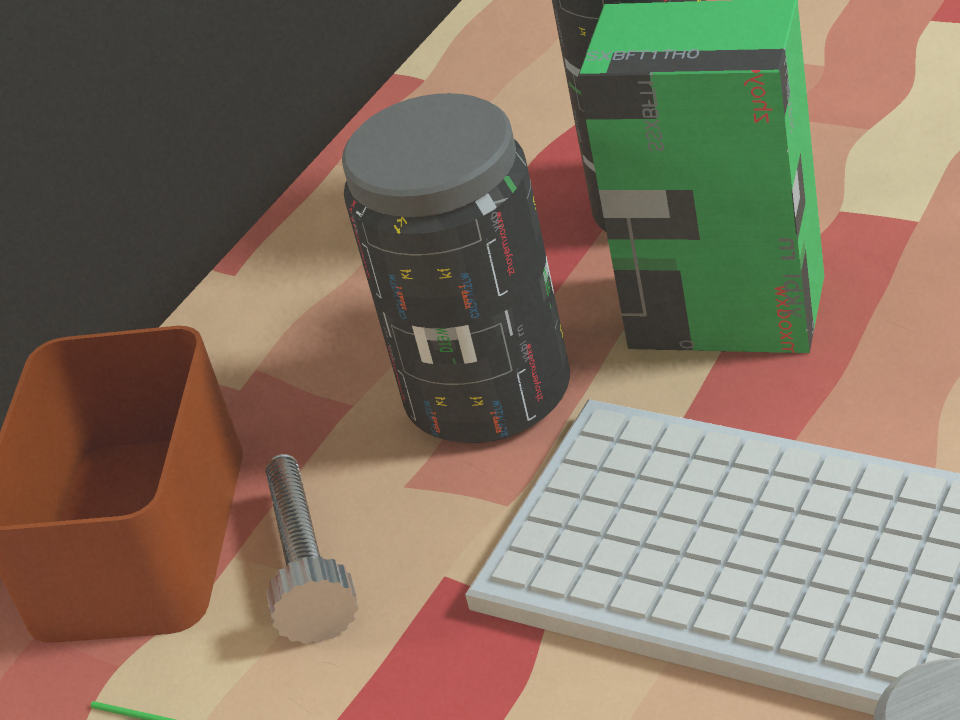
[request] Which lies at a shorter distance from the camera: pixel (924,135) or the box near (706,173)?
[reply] the box near (706,173)
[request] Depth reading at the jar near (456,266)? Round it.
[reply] around 0.88 m
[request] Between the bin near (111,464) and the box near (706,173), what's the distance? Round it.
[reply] around 0.33 m
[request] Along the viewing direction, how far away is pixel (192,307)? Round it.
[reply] around 1.09 m
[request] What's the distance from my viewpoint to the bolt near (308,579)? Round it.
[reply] around 0.86 m
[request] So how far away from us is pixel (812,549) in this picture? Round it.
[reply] around 0.85 m
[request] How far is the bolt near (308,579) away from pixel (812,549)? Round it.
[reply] around 0.22 m
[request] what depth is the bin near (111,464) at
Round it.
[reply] around 1.00 m
